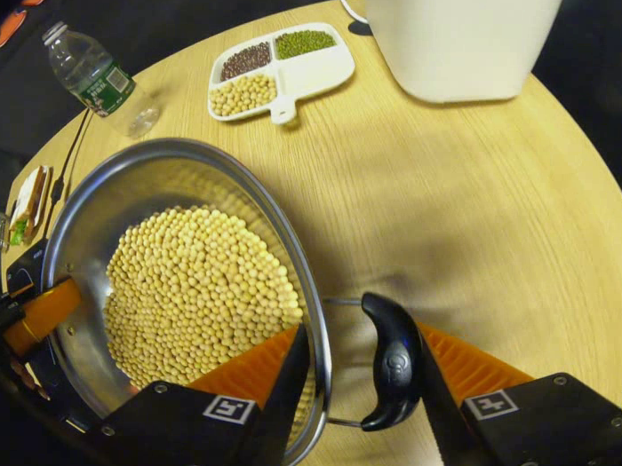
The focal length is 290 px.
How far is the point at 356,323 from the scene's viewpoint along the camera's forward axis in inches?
7.61

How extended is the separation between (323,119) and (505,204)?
180 mm

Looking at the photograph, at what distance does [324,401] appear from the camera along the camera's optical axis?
0.365 feet

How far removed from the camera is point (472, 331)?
16.9 centimetres

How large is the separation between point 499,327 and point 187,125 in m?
0.39

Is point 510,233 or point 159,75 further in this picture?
point 159,75

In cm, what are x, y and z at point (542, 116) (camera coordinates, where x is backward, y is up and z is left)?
(-19.6, 13.0, -22.0)

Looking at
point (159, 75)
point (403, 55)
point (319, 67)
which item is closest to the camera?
point (403, 55)

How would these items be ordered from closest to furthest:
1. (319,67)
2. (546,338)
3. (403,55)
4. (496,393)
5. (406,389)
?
1. (496,393)
2. (406,389)
3. (546,338)
4. (403,55)
5. (319,67)

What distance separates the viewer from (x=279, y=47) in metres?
0.29

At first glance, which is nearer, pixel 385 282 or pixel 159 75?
pixel 385 282

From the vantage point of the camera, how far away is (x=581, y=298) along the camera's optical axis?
146 millimetres

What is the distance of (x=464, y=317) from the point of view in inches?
6.84

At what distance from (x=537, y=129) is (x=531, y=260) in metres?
0.14

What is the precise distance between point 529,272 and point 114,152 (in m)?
0.51

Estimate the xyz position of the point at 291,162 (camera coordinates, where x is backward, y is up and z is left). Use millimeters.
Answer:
(-249, 69, 17)

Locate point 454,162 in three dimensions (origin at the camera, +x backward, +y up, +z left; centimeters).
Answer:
(-20.9, 6.5, -11.4)

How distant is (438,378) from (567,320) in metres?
0.15

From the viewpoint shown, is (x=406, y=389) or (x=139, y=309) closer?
(x=406, y=389)

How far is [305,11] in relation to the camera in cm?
35.0

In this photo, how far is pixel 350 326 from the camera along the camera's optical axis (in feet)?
0.64

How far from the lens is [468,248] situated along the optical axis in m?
0.19

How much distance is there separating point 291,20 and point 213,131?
0.27 meters
